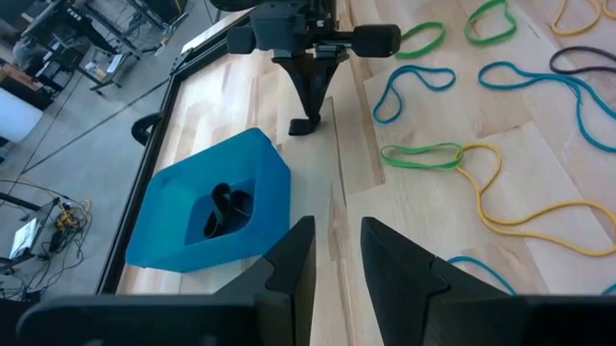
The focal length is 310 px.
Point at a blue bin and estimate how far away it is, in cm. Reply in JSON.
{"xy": [202, 172], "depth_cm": 40.2}
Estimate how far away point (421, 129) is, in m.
0.31
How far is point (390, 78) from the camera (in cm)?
36.6
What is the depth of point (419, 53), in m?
0.36
